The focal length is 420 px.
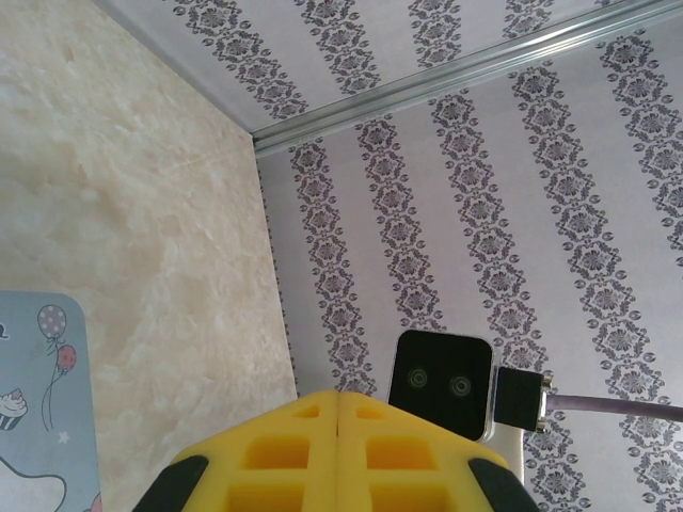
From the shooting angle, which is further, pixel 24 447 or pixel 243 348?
pixel 243 348

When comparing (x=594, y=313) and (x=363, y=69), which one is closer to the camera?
(x=594, y=313)

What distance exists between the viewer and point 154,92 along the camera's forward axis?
47.6 centimetres

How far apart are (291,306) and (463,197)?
0.35 meters

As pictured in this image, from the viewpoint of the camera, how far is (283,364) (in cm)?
62.4

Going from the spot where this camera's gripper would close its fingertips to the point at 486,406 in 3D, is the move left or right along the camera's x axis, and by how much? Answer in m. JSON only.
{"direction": "right", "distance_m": 0.060}

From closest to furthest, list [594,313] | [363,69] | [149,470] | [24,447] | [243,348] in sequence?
[24,447] < [149,470] < [243,348] < [594,313] < [363,69]

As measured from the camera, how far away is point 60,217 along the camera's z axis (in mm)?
315

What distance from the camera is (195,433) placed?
0.40 m

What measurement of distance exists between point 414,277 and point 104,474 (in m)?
0.51

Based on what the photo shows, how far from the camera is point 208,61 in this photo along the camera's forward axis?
58.8 cm

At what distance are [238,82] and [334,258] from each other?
1.062 ft

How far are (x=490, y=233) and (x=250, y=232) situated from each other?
377mm

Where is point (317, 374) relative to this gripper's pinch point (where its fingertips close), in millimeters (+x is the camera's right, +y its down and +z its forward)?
(-30, 163, 623)

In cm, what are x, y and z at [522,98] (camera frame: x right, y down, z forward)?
(30.8, -26.4, 68.3)

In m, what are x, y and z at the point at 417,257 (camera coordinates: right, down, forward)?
(0.138, -0.003, 0.698)

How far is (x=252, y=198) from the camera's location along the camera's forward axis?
66.6 cm

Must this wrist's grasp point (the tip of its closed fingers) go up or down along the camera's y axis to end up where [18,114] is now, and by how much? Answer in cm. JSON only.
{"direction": "up", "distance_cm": 14.0}

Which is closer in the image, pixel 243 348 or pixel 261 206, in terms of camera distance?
pixel 243 348

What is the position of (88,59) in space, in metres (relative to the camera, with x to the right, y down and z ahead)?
(-0.229, -0.186, 0.385)

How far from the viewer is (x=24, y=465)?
17.8cm

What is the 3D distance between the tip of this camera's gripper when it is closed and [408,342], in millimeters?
99

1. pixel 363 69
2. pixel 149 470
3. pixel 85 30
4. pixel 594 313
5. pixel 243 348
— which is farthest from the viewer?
pixel 363 69

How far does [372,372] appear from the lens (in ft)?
2.27

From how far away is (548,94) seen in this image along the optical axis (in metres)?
0.67

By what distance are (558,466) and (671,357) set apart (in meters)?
0.22

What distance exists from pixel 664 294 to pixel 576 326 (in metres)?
0.12
